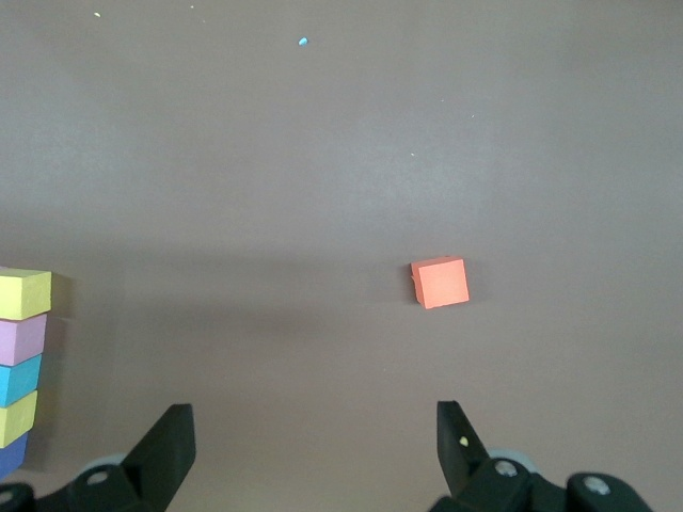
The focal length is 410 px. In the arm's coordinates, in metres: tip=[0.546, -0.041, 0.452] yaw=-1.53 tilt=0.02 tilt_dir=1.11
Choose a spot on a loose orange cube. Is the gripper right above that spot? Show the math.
Loose orange cube: at (441, 283)
Where the gripper would land: (338, 264)
Offset right in the image: about 0.140 m
Offset up in the image: about -0.020 m
Image right, in the arm's axes = (cos(yaw), sin(yaw)) = (cos(-1.53), sin(-1.53)) = (0.041, -0.999)
Image up, in the arm's axes = (-sin(yaw), cos(yaw)) = (0.999, 0.041)
Move = offset right * image right + offset up * image up = 0.140 * (0.041, -0.999) + (-0.020) * (0.999, 0.041) = (-0.014, -0.141) m
New position = tip + move = (0.546, -0.041) + (-0.014, -0.141) = (0.532, -0.182) m
Length of the move = sqrt((-0.014)^2 + (-0.141)^2) = 0.142 m
Lined up (within 0.02 m)? 0.142 >= 0.02, so no
